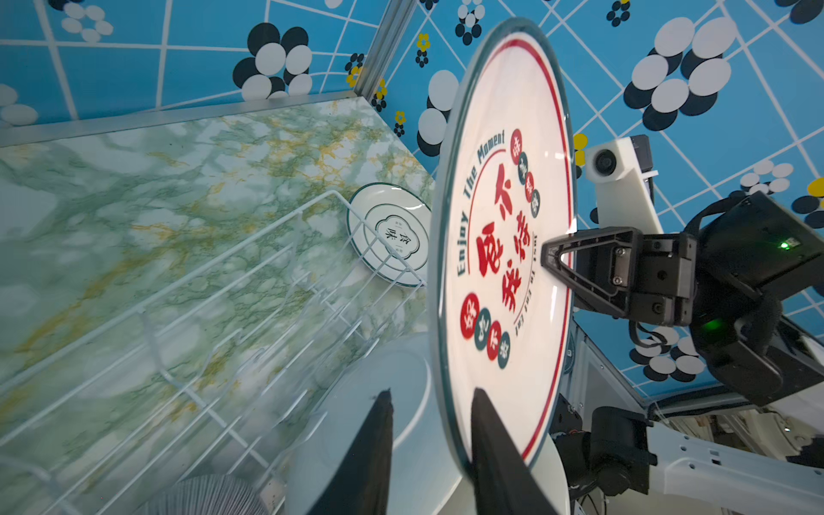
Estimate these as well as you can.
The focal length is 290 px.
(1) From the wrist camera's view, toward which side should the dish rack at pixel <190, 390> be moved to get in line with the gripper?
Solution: Right
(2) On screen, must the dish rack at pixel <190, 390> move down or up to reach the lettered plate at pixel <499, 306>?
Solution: Up
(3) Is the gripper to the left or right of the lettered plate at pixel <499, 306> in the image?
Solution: Left
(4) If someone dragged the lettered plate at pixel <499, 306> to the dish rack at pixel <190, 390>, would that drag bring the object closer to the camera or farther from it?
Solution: Farther
